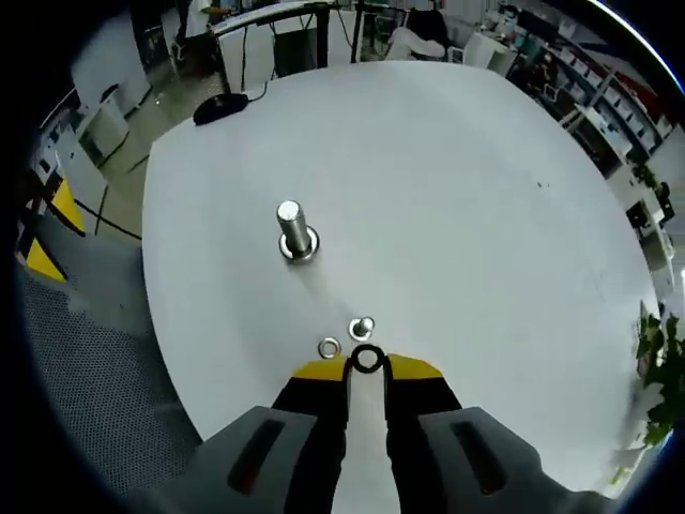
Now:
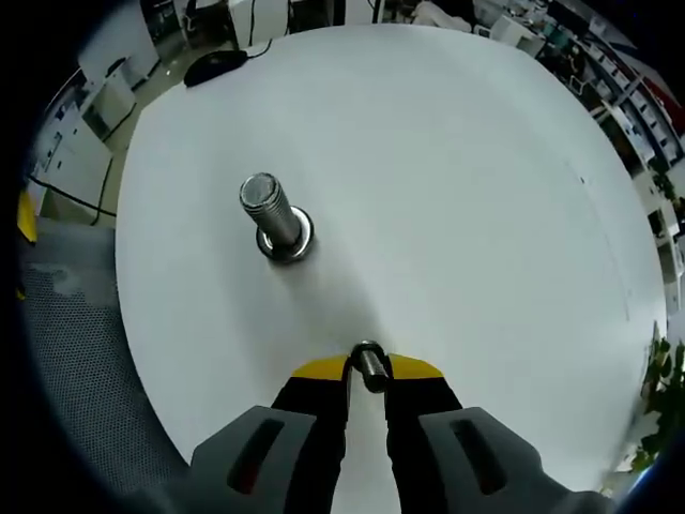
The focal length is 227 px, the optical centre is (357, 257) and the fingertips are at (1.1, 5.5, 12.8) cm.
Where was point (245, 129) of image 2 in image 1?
[256, 164]
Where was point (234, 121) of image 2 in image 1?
[246, 158]
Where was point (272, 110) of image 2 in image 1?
[276, 150]
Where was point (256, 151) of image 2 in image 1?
[268, 183]
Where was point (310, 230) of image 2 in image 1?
[317, 241]
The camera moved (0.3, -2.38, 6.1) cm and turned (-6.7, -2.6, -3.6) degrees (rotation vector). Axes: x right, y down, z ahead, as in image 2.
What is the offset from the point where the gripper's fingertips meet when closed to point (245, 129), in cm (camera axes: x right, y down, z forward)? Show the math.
Same point in image 1: (256, 164)
Lens distortion: too large to triangulate
Depth by eye ≈ 17.5 cm
Right of the camera ≈ -10.9 cm
Down from the camera ≈ -12.5 cm
From the fingertips = (right, down, depth) - fingertips = (-10.9, -12.5, 17.5) - (1.1, 5.5, 12.8) = (-12.0, -18.0, 4.7) cm
If I closed now, would that point be between the fingertips? no
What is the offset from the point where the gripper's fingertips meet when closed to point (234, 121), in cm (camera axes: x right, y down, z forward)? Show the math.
Same point in image 1: (246, 158)
Lens distortion: too large to triangulate
Depth by eye ≈ 17.8 cm
Right of the camera ≈ -12.7 cm
Down from the camera ≈ -14.0 cm
From the fingertips = (right, down, depth) - fingertips = (-12.7, -14.0, 17.8) - (1.1, 5.5, 12.8) = (-13.8, -19.5, 5.0) cm
If I closed now, would that point be between the fingertips? no
